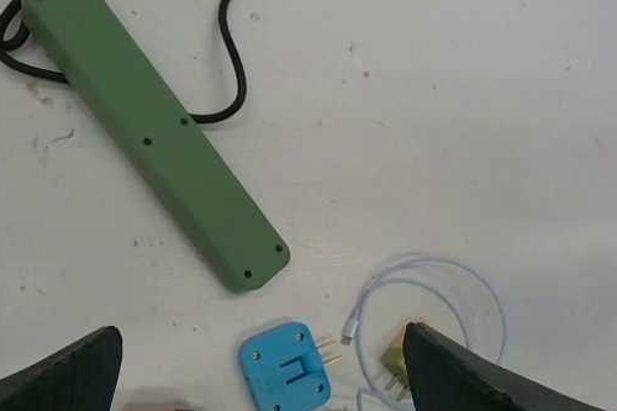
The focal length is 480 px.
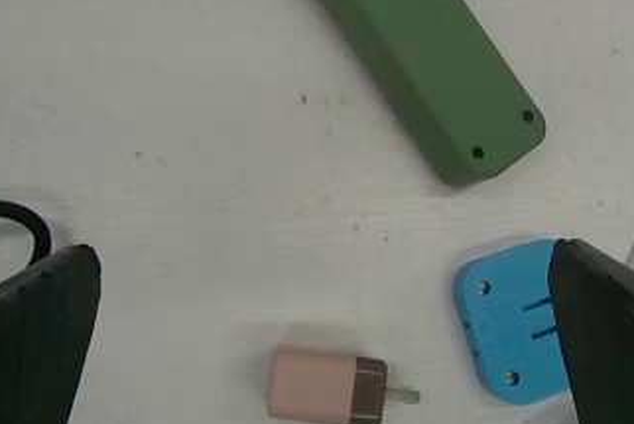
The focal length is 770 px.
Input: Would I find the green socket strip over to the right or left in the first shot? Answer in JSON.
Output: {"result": "left"}
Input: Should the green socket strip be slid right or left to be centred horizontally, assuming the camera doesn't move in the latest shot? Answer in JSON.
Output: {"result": "left"}
